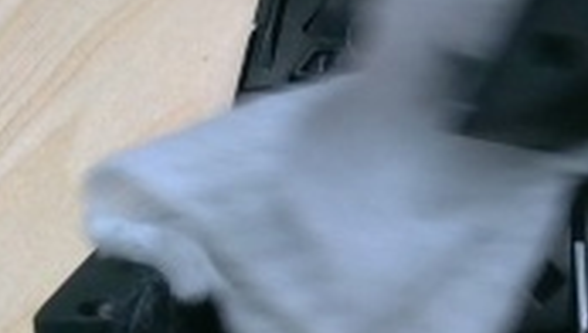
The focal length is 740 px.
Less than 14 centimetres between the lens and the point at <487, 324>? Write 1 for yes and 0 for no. 1
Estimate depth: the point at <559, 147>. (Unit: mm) 69 millimetres
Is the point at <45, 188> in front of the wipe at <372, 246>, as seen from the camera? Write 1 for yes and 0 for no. 0
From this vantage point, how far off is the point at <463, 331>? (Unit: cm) 7 centimetres
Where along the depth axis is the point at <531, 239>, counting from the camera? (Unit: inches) 3 inches
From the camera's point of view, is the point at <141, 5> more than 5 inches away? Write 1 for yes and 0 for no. 1
